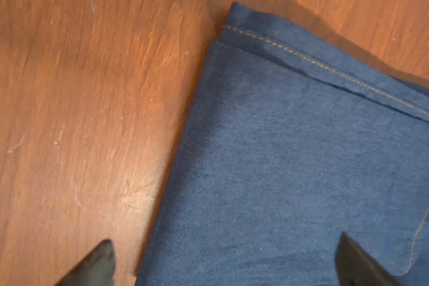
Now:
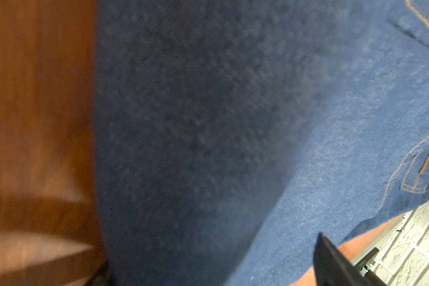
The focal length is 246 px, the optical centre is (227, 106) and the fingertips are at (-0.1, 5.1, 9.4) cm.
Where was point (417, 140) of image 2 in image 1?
out of view
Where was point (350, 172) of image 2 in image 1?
[345, 195]
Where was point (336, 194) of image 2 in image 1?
[334, 211]
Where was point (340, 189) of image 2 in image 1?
[338, 208]
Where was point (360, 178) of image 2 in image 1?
[365, 212]
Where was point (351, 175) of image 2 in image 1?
[348, 200]
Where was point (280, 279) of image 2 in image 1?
[289, 272]
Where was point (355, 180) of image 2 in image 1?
[359, 211]
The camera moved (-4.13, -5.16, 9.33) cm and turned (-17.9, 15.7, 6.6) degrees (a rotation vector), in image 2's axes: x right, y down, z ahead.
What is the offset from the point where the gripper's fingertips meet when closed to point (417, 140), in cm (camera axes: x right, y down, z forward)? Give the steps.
In image 1: out of view, so can't triangulate
Estimated depth ≈ 25.3 cm
Right of the camera ≈ 19.6 cm
Down from the camera ≈ 3.2 cm
From the fingertips = (right, down, depth) − fingertips = (19.6, 3.2, 25.3) − (-0.1, 5.1, 9.4) = (19.7, -1.9, 15.9) cm
Would closing now pinch that exact spot? no
